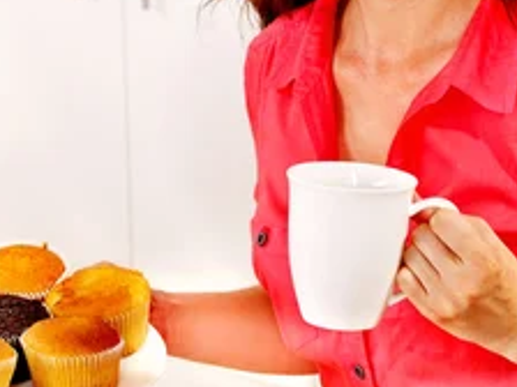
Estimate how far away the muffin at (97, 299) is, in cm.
213.4
